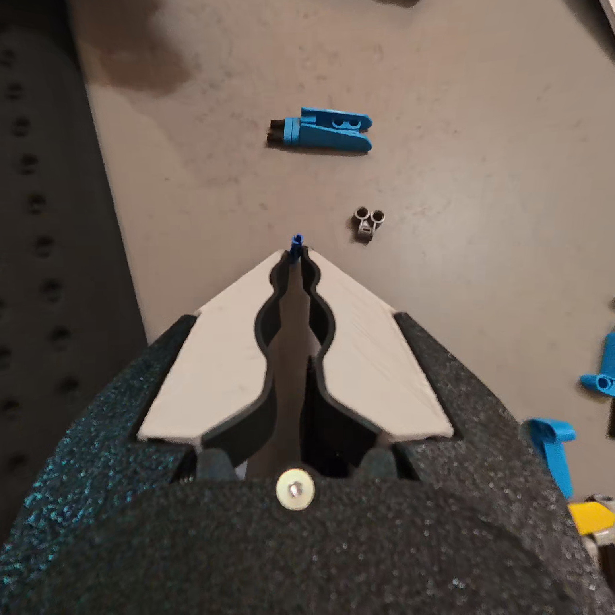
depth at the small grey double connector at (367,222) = 162 mm
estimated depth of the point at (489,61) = 180 mm
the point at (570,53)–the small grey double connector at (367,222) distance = 162 mm
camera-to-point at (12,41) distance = 152 mm
